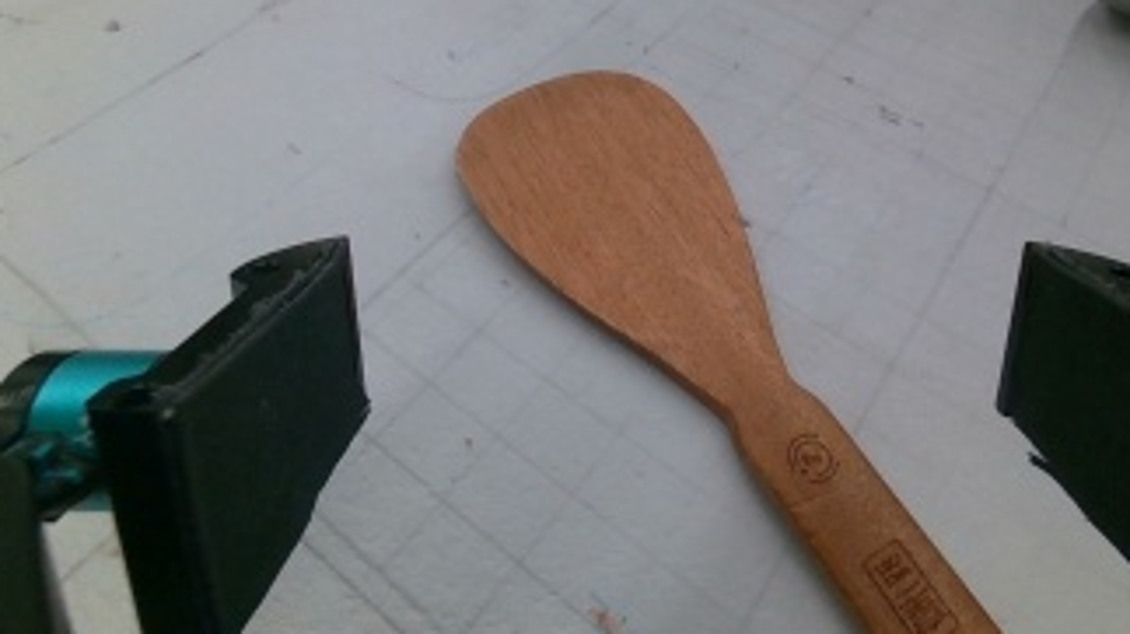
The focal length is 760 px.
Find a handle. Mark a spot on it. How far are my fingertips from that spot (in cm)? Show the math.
Where the fingertips would meet: at (670, 287), depth ≈ 11.4 cm
Handle: at (907, 597), depth ≈ 16.1 cm
Forward = object depth - fingertip depth = 16.1 - 11.4 = 4.7 cm
Right of the fingertips ≈ 5.5 cm
Down from the fingertips ≈ 6.9 cm
Straight-line distance = sqrt(forward^2 + right^2 + down^2) = sqrt(4.7^2 + 5.5^2 + 6.9^2) = 10.0 cm
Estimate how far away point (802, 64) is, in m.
0.278
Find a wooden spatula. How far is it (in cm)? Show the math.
Location: (592, 176)
Edges: (518, 93), (951, 566)
Size in the image = sqrt((951 - 518)^2 + (566 - 93)^2) = 641 px
Physical size ≈ 18.0 cm
Distance from the camera = focal length * physical size / size in the image = 760 * 18.0 / 641 = 21.3 cm
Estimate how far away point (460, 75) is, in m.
0.269
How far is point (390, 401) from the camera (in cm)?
19.4
